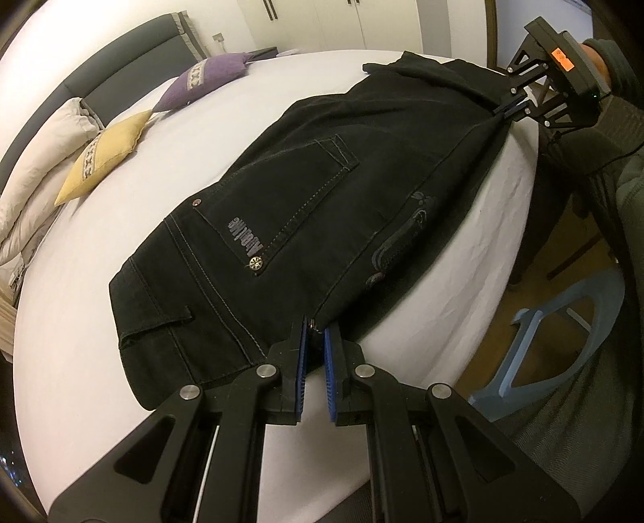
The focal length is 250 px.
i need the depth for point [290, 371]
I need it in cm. 8
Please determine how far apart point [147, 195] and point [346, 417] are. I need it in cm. 50
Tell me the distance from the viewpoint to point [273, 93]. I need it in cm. 52
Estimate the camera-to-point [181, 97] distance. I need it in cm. 67
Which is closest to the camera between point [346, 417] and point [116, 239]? point [346, 417]
